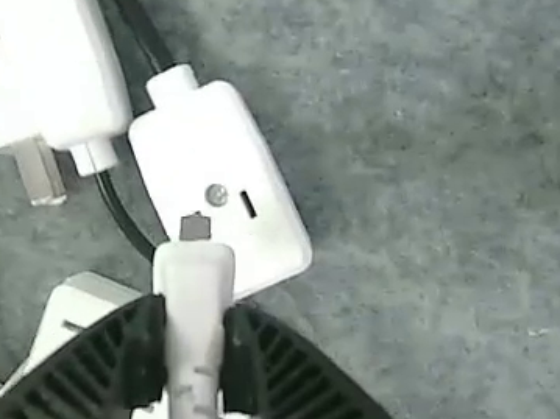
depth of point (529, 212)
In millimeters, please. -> Point (529, 212) sits about 179 millimeters away.
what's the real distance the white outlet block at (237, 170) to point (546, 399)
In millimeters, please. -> Estimated: 97 millimeters.
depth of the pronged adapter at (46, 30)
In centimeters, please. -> Roughly 16.7 centimeters.
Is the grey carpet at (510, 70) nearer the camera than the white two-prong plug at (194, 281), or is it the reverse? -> I'd say the white two-prong plug.
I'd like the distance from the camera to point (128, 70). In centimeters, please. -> That's 18.9 centimeters.
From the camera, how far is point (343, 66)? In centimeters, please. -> Around 18.1 centimeters.
